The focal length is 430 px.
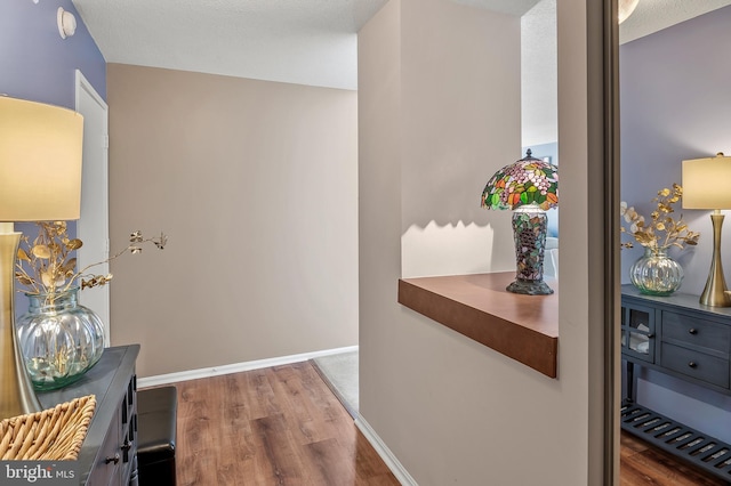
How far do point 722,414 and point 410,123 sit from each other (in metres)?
1.56

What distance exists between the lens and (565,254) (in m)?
1.14

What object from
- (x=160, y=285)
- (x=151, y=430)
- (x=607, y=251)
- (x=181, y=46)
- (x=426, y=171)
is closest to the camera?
(x=607, y=251)

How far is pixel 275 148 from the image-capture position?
3.53m

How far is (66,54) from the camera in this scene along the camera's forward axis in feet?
6.98

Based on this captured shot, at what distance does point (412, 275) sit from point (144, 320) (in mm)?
2240

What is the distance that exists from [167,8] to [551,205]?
2.17 meters

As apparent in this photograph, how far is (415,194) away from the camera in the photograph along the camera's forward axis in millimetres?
2055

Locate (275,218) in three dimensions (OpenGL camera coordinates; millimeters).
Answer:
(-740, 203, -3566)

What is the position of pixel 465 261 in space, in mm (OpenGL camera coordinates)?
(502, -95, -2170)

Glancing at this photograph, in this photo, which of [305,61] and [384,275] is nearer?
[384,275]

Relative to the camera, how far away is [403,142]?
2023 mm

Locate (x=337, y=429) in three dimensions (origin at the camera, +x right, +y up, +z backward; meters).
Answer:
(-0.17, -1.11, -2.56)

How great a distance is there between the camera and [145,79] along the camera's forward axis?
3135 mm

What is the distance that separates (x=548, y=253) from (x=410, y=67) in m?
1.05

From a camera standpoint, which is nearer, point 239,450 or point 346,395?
point 239,450

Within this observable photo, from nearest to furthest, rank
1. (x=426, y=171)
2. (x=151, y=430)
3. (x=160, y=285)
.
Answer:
(x=151, y=430) → (x=426, y=171) → (x=160, y=285)

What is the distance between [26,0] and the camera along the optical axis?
5.37 ft

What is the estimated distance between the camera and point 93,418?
3.33 feet

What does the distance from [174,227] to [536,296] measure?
2676 mm

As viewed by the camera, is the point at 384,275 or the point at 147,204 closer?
the point at 384,275

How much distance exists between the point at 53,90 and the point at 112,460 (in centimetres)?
167

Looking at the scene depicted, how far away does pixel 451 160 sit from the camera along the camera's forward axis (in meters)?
2.12
